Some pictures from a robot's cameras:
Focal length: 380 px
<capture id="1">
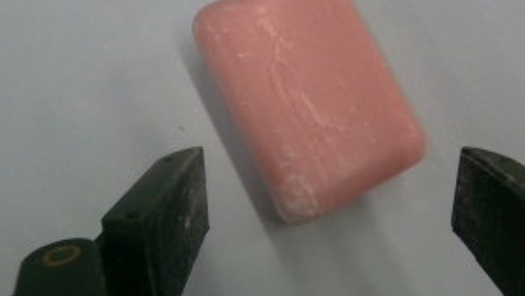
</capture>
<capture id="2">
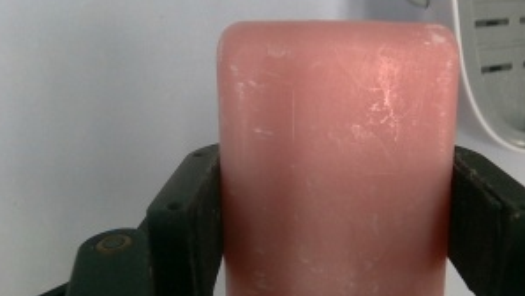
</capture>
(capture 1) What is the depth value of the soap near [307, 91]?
About 11.6 cm.
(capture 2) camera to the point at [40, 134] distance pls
About 16.9 cm.
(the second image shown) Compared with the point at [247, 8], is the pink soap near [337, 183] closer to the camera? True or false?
True.
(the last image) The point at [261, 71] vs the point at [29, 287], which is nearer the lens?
The point at [261, 71].
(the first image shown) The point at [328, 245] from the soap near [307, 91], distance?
About 5.7 cm.
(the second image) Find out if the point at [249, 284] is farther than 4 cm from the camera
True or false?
True.
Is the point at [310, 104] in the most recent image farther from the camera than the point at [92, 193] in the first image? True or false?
False.
